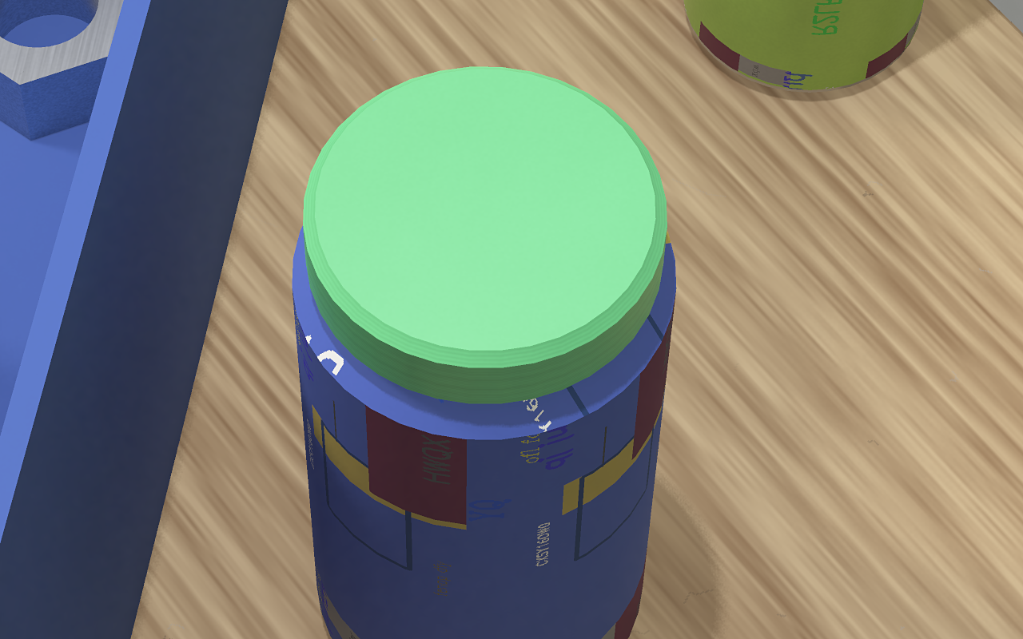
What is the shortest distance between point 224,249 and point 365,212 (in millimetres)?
158

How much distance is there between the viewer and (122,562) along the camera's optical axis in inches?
22.91

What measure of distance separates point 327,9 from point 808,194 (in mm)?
115

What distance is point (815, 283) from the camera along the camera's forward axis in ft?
2.13

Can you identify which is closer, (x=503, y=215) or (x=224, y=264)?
(x=503, y=215)

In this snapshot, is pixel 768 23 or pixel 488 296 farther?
pixel 768 23

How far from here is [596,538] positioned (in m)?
0.54

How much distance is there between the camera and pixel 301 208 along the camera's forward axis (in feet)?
2.15

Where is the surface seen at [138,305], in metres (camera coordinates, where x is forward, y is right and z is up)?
(0.562, -0.068, 0.003)

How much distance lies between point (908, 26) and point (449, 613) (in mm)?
192

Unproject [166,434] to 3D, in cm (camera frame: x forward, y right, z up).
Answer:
(60.9, -6.8, -2.3)

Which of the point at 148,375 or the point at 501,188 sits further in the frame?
the point at 148,375

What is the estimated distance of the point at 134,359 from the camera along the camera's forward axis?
565mm

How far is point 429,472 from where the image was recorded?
0.51 m

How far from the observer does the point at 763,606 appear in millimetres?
607

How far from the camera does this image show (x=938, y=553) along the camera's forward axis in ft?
2.02

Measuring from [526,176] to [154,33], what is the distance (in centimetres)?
8.3
